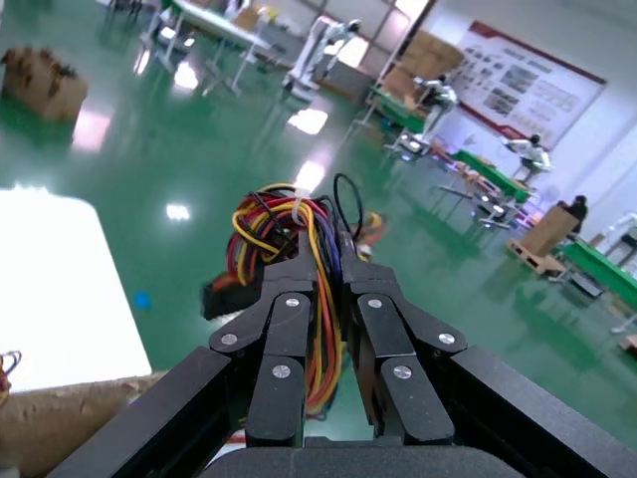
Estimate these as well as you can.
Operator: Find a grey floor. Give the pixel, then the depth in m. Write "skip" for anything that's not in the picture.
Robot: skip
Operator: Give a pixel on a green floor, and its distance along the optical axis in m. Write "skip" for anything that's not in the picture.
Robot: (201, 139), 3.68 m
